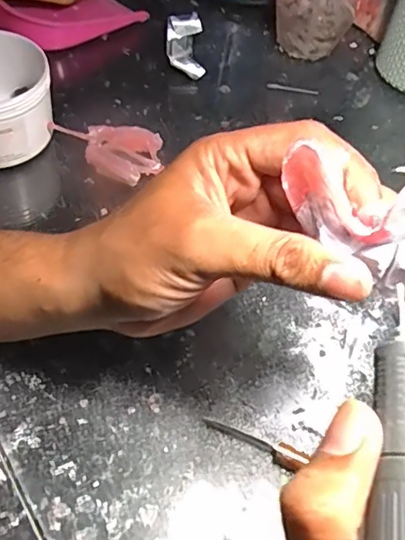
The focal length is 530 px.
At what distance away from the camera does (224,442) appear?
0.295 m

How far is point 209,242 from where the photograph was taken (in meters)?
0.203

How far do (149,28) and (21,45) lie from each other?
171 millimetres

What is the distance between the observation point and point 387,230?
18.3 cm

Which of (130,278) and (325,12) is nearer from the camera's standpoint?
(130,278)

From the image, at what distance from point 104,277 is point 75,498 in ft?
0.404

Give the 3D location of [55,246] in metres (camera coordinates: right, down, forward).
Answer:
(-0.068, -0.011, 0.242)

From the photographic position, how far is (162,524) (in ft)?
0.877

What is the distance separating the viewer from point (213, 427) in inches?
11.75

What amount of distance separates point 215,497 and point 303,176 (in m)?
0.174

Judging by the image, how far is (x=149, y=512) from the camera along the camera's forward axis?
0.269 m

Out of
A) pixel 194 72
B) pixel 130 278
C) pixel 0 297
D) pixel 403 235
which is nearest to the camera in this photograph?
pixel 403 235

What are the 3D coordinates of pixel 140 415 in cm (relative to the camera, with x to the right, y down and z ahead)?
(-3.5, 8.2, 29.8)

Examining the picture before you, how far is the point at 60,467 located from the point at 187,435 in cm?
6.9

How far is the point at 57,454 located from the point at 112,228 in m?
0.130

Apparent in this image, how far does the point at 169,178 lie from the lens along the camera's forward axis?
223 mm

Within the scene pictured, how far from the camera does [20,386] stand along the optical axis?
296 millimetres

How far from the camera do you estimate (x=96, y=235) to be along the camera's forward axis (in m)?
0.235

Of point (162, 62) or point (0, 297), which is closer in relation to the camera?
point (0, 297)

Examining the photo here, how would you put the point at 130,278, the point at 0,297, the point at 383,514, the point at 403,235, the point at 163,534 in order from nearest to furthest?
the point at 383,514
the point at 403,235
the point at 130,278
the point at 0,297
the point at 163,534

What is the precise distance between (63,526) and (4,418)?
0.066 m

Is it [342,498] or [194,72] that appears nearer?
[342,498]

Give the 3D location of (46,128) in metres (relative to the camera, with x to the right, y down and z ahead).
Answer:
(-0.121, -0.109, 0.401)
